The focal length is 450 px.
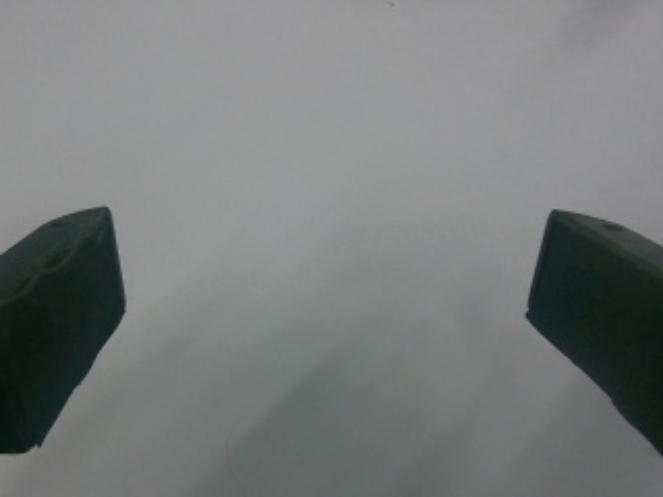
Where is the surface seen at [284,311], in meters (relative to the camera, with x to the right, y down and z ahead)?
(-0.015, 0.020, 0.141)

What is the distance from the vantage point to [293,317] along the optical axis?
140mm

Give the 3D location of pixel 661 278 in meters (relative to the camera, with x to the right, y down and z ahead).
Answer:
(0.048, 0.004, 0.070)

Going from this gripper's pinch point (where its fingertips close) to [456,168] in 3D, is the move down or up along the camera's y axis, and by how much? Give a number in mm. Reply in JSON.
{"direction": "up", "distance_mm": 36}

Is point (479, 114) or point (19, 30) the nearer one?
point (479, 114)

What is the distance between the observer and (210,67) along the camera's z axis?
0.222 m

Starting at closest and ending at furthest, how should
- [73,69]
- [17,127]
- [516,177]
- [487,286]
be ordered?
[487,286], [516,177], [17,127], [73,69]

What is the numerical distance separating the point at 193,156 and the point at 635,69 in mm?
183

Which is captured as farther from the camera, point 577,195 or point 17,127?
point 17,127

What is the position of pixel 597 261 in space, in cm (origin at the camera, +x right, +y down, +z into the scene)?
(4.5, 0.2, 7.9)

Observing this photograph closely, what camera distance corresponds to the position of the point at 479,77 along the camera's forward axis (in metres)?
0.197

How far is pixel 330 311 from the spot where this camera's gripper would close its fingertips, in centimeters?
3.1

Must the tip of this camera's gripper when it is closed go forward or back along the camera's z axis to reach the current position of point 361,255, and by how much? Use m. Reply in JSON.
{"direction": "forward", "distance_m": 0.038}

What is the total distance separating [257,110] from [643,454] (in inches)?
6.94

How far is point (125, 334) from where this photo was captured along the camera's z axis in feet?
0.464

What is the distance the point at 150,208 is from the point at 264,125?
6.0 centimetres

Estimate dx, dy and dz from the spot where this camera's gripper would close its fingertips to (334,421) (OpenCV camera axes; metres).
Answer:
(-0.001, 0.040, 0.008)

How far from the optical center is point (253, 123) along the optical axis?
0.194 meters

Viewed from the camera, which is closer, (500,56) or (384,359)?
(384,359)

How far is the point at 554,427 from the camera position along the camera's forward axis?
0.384 feet

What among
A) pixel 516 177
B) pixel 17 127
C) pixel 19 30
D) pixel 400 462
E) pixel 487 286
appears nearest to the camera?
pixel 400 462

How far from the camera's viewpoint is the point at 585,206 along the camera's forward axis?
0.505ft

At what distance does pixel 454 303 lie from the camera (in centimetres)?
13.9

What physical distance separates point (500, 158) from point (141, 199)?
13.8 centimetres

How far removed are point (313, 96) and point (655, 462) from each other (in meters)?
0.170

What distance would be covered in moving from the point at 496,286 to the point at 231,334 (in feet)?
0.271

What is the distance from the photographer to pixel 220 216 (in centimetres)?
16.6
